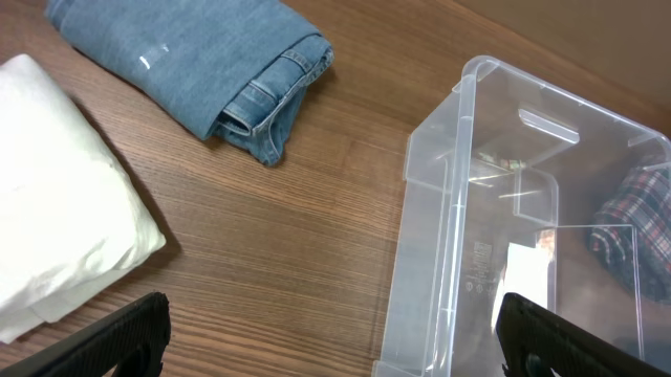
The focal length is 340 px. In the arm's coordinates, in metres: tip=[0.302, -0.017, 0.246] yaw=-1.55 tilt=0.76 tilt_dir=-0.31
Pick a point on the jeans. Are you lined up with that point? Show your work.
Jeans: pixel (224, 58)
Where the gripper would land, going straight down: (255, 286)
Gap right in the image: about -0.048 m
Gap up in the image: about 0.215 m
Image right, in the arm's axes = (cos(yaw), sin(yaw)) = (cos(-1.55), sin(-1.55)) = (0.021, -1.000)
Image up, in the arm's axes = (-sin(yaw), cos(yaw)) = (1.000, 0.021)
Move = gap right * image right + gap up * image up = -0.048 * (0.021, -1.000) + 0.215 * (1.000, 0.021) = (0.214, 0.053) m
Target = tip + move = (0.302, -0.017) + (0.214, 0.053) = (0.516, 0.036) m
Distance to move = sqrt(0.214^2 + 0.053^2) = 0.220 m
Lined up (within 0.02 m)? 0.220 >= 0.02, so no
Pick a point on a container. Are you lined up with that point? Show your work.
Container: pixel (522, 156)
Where the gripper would land, going straight down: (255, 286)
Gap right in the image: about 0.327 m
Gap up in the image: about 0.165 m
Image right, in the arm's axes = (cos(yaw), sin(yaw)) = (cos(-1.55), sin(-1.55)) = (0.021, -1.000)
Image up, in the arm's axes = (-sin(yaw), cos(yaw)) = (1.000, 0.021)
Move = gap right * image right + gap up * image up = 0.327 * (0.021, -1.000) + 0.165 * (1.000, 0.021) = (0.172, -0.324) m
Target = tip + move = (0.302, -0.017) + (0.172, -0.324) = (0.474, -0.341) m
Distance to move = sqrt(0.172^2 + (-0.324)^2) = 0.367 m
Lined up (within 0.02 m)? 0.367 >= 0.02, so no
